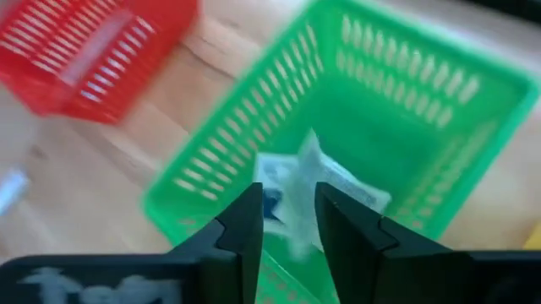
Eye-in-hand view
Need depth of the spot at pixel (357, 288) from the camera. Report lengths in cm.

7.4 cm

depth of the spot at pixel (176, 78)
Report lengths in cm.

22.5 cm

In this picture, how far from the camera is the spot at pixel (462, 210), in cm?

15.2 cm

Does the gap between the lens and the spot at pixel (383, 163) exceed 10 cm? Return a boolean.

true

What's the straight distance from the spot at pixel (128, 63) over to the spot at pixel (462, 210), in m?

0.236 m

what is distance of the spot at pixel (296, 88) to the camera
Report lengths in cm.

17.7 cm

